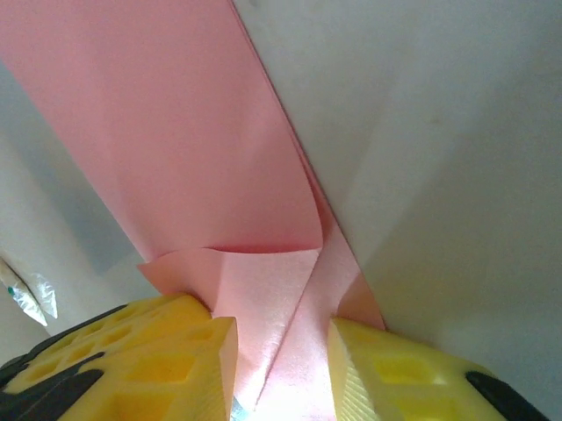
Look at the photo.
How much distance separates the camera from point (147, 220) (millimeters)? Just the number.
124
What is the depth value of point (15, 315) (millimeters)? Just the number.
557
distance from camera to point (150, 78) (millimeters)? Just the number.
83
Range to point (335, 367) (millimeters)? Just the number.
83
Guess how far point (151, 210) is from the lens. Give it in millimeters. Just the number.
118
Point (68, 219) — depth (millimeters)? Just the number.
180
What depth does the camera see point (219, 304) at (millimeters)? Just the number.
124
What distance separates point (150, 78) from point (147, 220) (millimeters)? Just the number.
57
